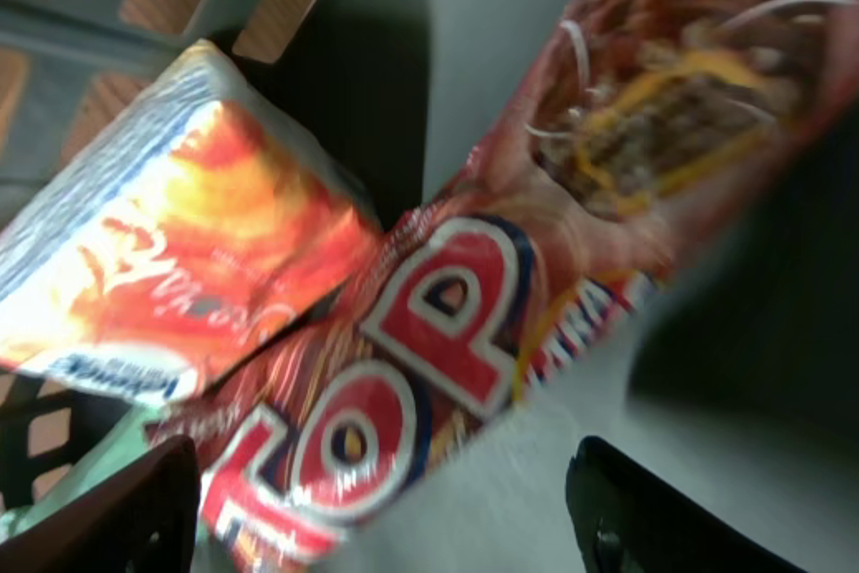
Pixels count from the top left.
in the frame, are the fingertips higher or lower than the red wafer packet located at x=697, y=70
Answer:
Lower.
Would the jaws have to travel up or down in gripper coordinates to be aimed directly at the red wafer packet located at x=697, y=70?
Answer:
Up.
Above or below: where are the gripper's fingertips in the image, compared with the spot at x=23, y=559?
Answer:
Above.
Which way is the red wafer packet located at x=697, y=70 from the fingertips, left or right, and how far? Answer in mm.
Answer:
45 mm to the right.
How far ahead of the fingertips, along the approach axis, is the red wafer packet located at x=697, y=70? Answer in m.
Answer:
~0.009 m.
